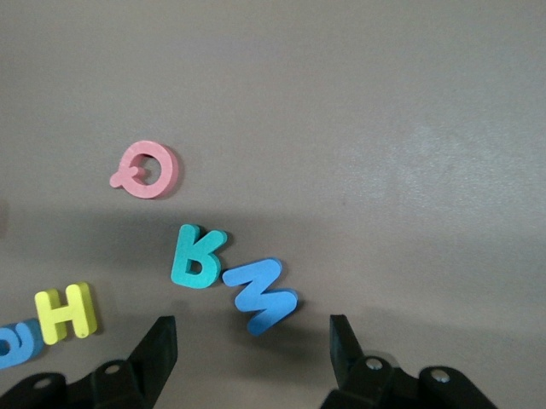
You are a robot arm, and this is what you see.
1. Estimate how far from the lens the spot at pixel 48,243 is.
20.0 centimetres
2. Find the distance between the spot at pixel 491,123 and the camera.
17.2 centimetres
3. I'd like the distance from the camera to the spot at pixel 209,334.
18.8 centimetres
4. depth from camera for the spot at pixel 118,277
19.5 centimetres
5. Now determine: the spot at pixel 313,74 or the spot at pixel 390,372, which is farther from the camera?
the spot at pixel 313,74
6. Tell me the distance between the camera and the spot at pixel 216,309.
18.8 centimetres
